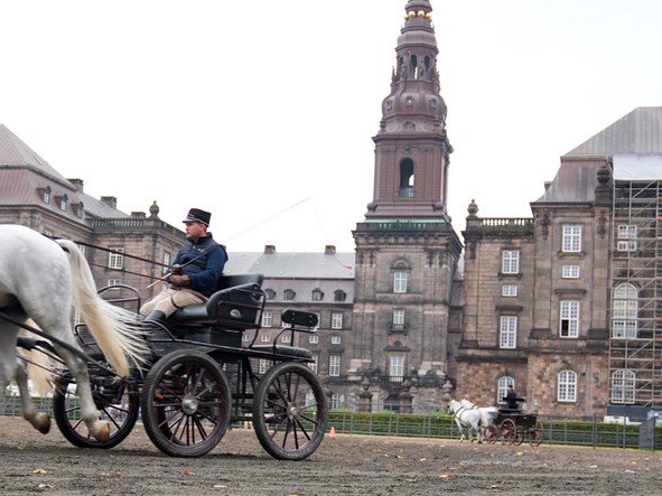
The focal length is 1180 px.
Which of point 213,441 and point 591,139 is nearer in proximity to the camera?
point 213,441

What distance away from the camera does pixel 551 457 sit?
22.1 metres

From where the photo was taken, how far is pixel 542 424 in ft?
153

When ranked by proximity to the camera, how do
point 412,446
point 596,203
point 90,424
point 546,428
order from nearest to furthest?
point 90,424 < point 412,446 < point 546,428 < point 596,203

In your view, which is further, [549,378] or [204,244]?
[549,378]

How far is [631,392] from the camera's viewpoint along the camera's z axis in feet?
216

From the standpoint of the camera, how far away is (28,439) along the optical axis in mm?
13012

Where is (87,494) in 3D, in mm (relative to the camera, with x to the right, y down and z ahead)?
(-1373, 1393, 6600)

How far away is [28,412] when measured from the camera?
33.7ft

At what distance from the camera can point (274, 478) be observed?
878 cm

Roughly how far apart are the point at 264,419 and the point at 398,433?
123ft

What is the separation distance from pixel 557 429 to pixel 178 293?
38665 millimetres

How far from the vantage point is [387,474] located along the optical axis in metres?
10.5

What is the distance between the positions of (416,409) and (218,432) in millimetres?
69384

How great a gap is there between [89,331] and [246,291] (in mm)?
1558

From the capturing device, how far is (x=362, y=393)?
251 feet

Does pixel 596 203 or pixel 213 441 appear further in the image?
pixel 596 203

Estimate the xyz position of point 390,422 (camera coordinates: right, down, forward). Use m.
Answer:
(2.45, 7.23, 48.90)

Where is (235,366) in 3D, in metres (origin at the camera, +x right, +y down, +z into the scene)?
(-0.99, 1.24, 12.24)

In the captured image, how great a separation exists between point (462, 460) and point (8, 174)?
64.9m

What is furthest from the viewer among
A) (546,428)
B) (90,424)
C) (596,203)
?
(596,203)

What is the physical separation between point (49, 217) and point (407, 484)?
7033cm

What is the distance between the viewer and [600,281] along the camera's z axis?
223 feet
